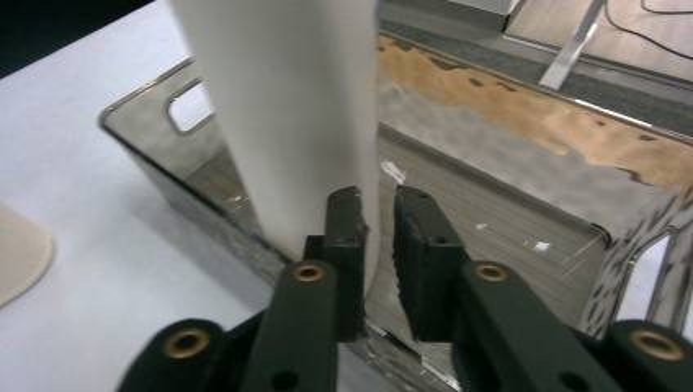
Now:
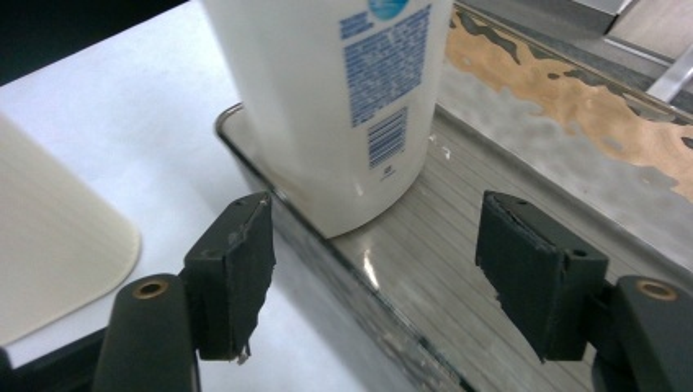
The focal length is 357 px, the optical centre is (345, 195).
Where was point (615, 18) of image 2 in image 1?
[507, 18]
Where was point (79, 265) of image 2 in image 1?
out of view
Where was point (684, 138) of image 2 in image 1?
[468, 81]
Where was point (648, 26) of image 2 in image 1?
[536, 22]
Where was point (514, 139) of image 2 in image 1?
[376, 110]
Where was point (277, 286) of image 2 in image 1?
[184, 257]
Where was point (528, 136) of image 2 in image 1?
[384, 104]
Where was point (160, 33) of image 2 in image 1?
[63, 65]
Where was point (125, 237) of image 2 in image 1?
[36, 238]
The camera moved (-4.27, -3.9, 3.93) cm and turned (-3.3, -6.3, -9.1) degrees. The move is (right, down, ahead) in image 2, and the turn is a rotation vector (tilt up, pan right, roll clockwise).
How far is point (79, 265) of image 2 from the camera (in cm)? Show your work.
In image 1: out of view, so can't triangulate
Depth: about 17.6 cm
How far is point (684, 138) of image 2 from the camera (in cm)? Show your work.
In image 1: (468, 81)
Lens distortion: small
Corrected for the turn = (468, 81) rotated by (3.3, 6.3, 9.1) degrees = (536, 77)
Disparity in x = 536 - 684 = -148 px
Pixels from centre = 536 - 345 = 191 px
Depth = (focal length * move right - pixels from centre * move ahead) / disparity = (357 * (-4.27) - 191 * 3.93) / (-148) = (-1524.39 - 750.63) / (-148) = -2275.02 / (-148) = 15.4 cm
